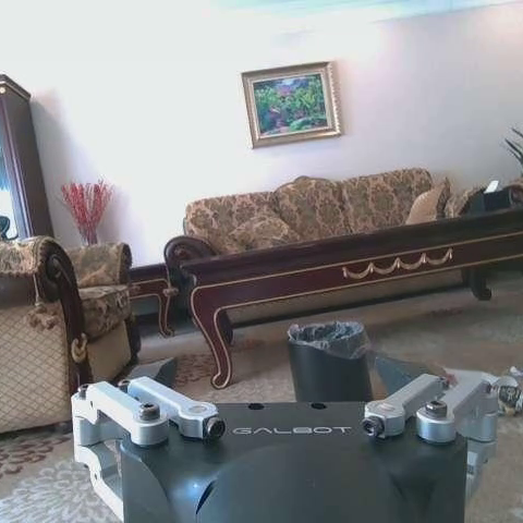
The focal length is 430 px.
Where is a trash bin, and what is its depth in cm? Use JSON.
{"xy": [330, 371], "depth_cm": 111.8}
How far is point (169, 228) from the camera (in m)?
3.706
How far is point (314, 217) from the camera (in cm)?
345.4
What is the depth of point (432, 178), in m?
3.816
